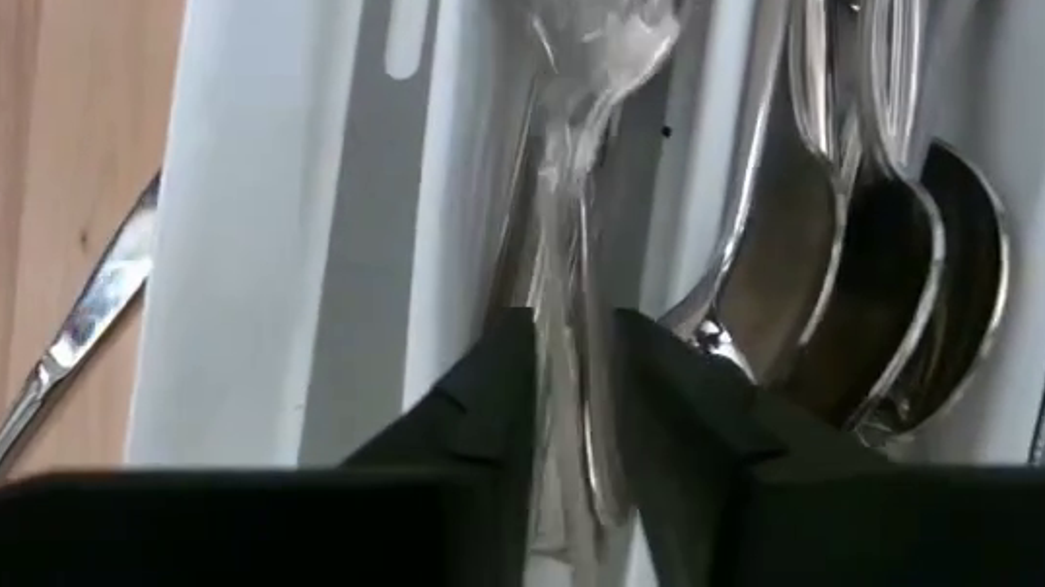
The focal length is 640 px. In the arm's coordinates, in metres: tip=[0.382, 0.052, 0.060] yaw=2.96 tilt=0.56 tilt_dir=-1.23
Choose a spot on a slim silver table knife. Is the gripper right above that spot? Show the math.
Slim silver table knife: at (115, 282)
Going straight down, the gripper lands at: (615, 334)
Error right in the image: about -0.166 m
Error up in the image: about 0.014 m
Image right, in the arm's axes = (cos(yaw), sin(yaw)) = (cos(2.96), sin(2.96)) = (-0.984, 0.181)
Image up, in the arm's axes = (-sin(yaw), cos(yaw)) = (-0.181, -0.984)
Move = error right * image right + error up * image up = -0.166 * (-0.984, 0.181) + 0.014 * (-0.181, -0.984) = (0.161, -0.044) m
New position = tip + move = (0.382, 0.052) + (0.161, -0.044) = (0.543, 0.008) m
Length of the move = sqrt(0.161^2 + (-0.044)^2) = 0.167 m
Lined up (within 0.02 m)? 0.167 >= 0.02, so no
